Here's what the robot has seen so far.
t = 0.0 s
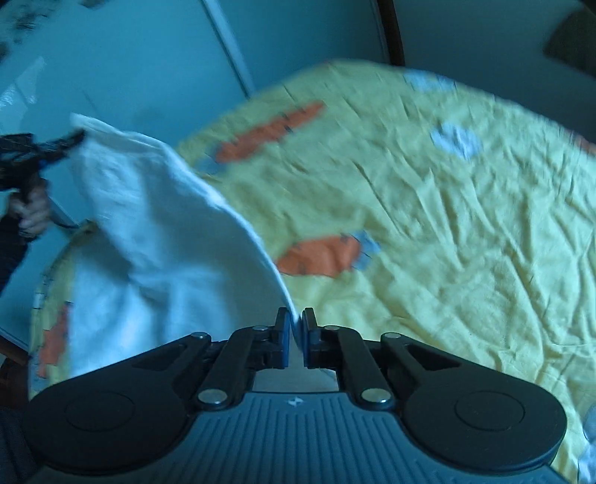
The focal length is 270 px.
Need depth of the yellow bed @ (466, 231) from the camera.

I'd estimate 21.6 cm.

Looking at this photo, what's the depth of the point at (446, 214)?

23.4 cm or so.

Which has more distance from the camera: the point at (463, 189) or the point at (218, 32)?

That would be the point at (218, 32).

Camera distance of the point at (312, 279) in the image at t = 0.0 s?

The depth is 23.9 cm.

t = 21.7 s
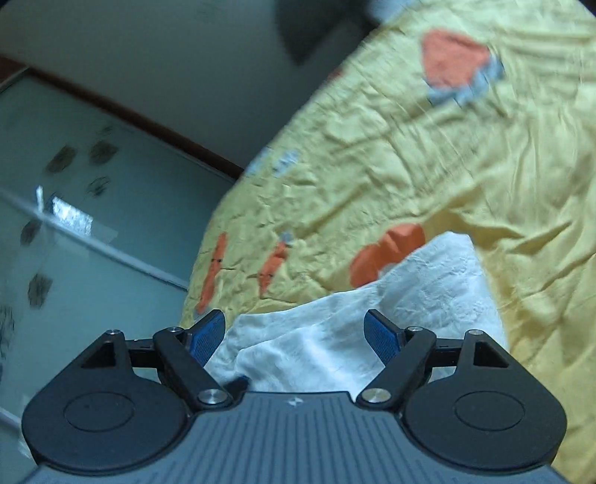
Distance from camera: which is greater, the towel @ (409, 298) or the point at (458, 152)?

The point at (458, 152) is further away.

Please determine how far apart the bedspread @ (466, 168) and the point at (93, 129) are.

Around 164.7 cm.

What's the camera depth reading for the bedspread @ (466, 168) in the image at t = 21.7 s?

The camera is 17.3 cm from the bedspread @ (466, 168) in the image at t = 21.7 s.

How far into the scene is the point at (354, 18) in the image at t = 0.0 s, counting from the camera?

The depth is 89.4 cm.

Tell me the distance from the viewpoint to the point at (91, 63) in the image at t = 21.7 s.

Roughly 97.3 cm.

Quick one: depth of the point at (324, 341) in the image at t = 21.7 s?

20.0 cm from the camera.

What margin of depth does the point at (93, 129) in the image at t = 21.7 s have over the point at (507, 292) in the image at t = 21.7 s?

Depth difference is 99.4 cm.

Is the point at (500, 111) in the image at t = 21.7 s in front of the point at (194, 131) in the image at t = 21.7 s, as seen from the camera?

Yes.

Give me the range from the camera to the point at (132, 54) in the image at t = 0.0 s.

It's 55.3 cm away.

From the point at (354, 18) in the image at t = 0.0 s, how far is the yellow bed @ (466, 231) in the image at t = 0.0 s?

Roughly 120.9 cm.

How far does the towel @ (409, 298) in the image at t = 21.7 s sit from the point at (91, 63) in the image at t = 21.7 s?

Close to 180.9 cm.

